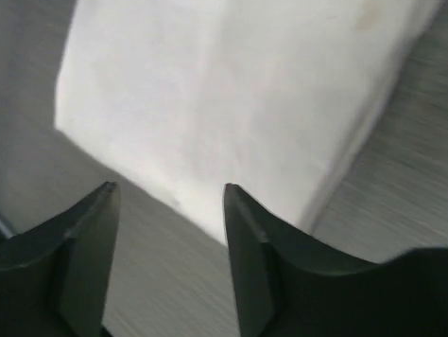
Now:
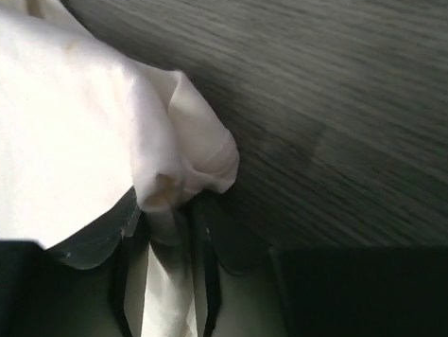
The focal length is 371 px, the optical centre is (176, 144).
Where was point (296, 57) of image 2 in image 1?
out of view
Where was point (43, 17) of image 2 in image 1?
out of view
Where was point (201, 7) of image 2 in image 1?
out of view
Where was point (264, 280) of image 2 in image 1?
on the gripper
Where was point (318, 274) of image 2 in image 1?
on the gripper
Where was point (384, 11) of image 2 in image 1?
out of view
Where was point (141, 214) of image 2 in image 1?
on the gripper
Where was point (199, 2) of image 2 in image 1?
out of view
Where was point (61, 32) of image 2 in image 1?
out of view
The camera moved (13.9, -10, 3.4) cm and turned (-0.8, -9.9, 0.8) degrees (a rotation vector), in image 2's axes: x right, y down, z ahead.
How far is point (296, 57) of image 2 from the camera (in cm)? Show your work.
Same point in image 1: out of view, so can't triangulate
Depth by eye ~ 11.0 cm
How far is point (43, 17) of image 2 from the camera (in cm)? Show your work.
Same point in image 1: out of view, so can't triangulate
Depth by eye ~ 20.6 cm
